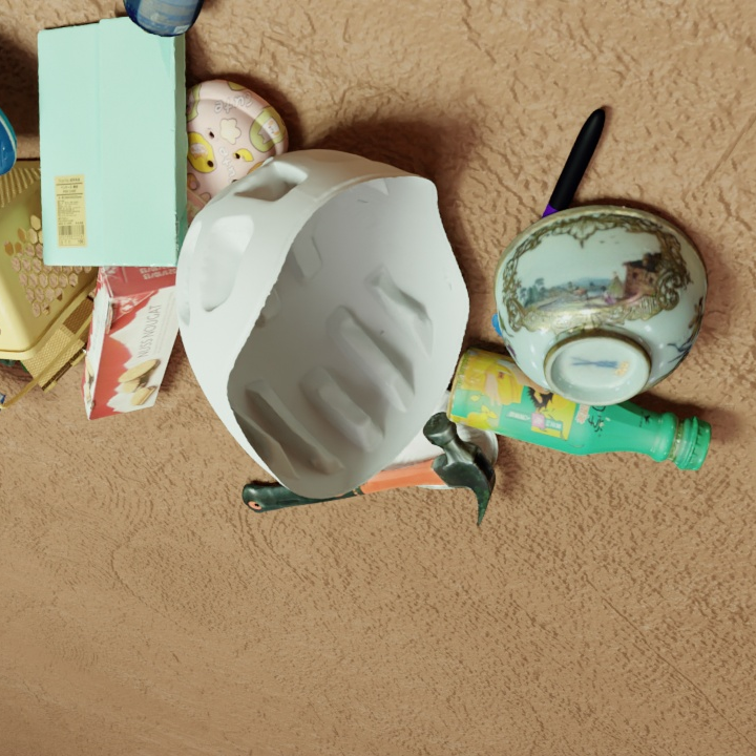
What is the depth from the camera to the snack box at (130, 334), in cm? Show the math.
Edge pixels: (143, 267), (121, 412)
Physical size parallel to the image plane: about 13.8 cm
Apparent size = sqrt((143 - 121)^2 + (412 - 267)^2) = 147 px
Focal length: about 960 px
Distance = focal length * physical size / apparent size = 960 * 13.8 / 147 = 90.1 cm
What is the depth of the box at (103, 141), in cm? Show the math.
Edge pixels: (112, 18), (112, 266)
Physical size parallel to the image plane: about 19.1 cm
Apparent size = 266 - 18 = 248 px
Distance = focal length * physical size / apparent size = 960 * 19.1 / 248 = 73.9 cm
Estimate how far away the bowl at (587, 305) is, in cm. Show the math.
Edge pixels: (493, 292), (707, 292)
Physical size parallel to the image plane: about 15.9 cm
Apparent size = 707 - 493 = 214 px
Distance = focal length * physical size / apparent size = 960 * 15.9 / 214 = 71.3 cm
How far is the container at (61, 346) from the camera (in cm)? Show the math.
Edge pixels: (93, 303), (30, 374)
Physical size parallel to the image plane: about 9.9 cm
Apparent size = sqrt((93 - 30)^2 + (374 - 303)^2) = 95 px
Distance = focal length * physical size / apparent size = 960 * 9.9 / 95 = 100.0 cm
